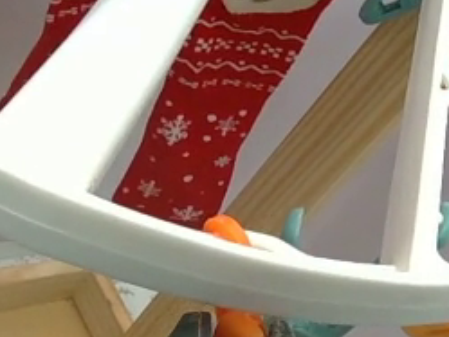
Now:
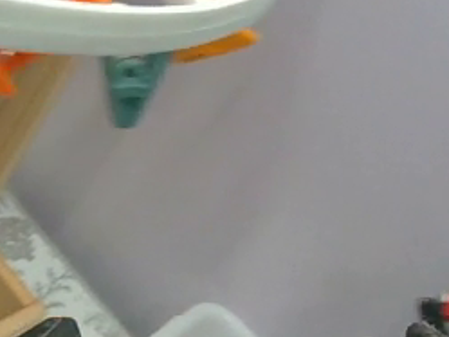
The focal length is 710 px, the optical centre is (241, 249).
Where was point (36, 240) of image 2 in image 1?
out of view
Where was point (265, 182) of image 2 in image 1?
out of view
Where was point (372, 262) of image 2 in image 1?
out of view
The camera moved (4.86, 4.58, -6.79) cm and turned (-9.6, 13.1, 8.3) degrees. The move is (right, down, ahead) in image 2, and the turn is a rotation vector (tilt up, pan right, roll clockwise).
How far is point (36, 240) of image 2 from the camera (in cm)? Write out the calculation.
Match in image 1: out of view, so can't triangulate
Estimated depth: about 77.6 cm
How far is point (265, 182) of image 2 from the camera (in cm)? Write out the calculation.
Match in image 1: out of view, so can't triangulate
Estimated depth: about 67.2 cm
